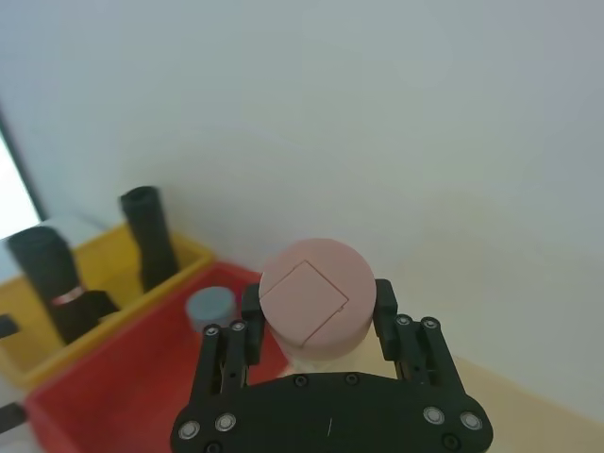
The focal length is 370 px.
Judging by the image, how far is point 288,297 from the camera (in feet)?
0.523

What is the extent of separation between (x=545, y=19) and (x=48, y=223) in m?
0.793

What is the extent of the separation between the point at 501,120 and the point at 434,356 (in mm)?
159

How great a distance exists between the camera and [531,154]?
21.7 centimetres

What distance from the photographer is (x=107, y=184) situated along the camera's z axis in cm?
59.9

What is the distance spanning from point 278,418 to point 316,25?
0.260 m

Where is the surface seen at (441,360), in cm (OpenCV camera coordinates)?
(5.0, 4.9, 13.4)

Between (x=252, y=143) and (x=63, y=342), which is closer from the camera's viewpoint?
(x=252, y=143)

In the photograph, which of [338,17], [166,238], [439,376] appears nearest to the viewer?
[439,376]

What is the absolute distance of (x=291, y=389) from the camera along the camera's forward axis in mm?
113

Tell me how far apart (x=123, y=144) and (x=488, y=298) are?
0.483 metres

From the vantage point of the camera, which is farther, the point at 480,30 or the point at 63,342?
the point at 63,342

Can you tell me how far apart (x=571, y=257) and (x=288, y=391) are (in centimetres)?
21.7

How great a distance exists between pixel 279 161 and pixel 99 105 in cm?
31.8

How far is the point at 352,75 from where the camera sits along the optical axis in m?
0.268

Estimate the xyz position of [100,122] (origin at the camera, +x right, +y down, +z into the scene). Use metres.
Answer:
(-0.288, -0.148, 0.521)

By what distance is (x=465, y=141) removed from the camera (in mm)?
237

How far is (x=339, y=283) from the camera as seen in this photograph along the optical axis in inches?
6.33

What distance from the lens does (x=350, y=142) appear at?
0.291 metres

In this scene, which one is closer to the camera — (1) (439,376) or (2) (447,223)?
(1) (439,376)

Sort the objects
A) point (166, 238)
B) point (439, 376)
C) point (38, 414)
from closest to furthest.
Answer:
1. point (439, 376)
2. point (38, 414)
3. point (166, 238)

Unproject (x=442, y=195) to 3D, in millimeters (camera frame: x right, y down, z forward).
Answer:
(100, -22, 267)

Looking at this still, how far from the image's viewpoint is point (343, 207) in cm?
32.1
